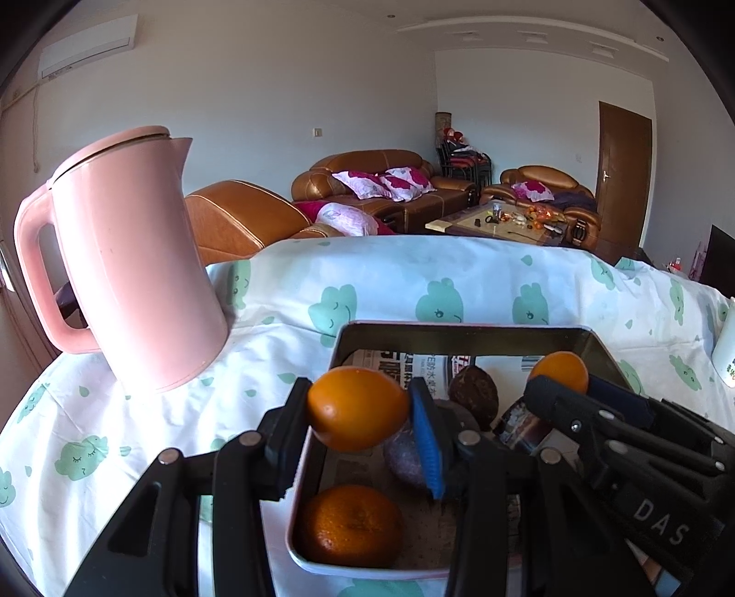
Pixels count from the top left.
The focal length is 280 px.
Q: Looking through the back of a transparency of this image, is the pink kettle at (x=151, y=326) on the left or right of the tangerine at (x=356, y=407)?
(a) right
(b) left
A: (a)
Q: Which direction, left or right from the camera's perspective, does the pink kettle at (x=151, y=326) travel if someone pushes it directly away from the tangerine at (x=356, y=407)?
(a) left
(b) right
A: (a)
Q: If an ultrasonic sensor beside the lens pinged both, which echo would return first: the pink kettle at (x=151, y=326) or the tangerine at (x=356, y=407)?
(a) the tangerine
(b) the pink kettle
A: (a)
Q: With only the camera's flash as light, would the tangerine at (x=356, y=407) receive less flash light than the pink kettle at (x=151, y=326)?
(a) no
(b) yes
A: (a)
